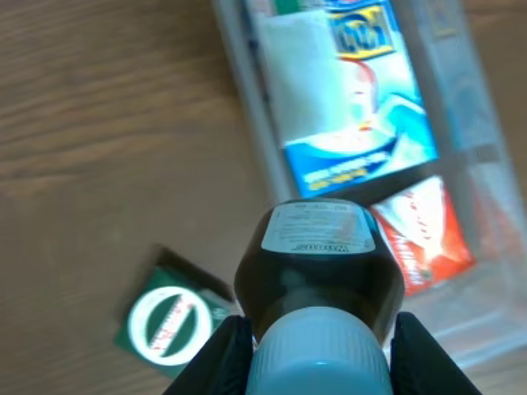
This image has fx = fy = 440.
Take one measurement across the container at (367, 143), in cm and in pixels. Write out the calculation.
Real size ≈ 18.8 cm
Opposite edges: (266, 175), (490, 105)
Size in pixels = sqrt((490 - 266)^2 + (175 - 105)^2) = 235 px
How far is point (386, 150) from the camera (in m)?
0.311
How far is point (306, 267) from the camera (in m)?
0.095
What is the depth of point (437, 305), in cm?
34.2
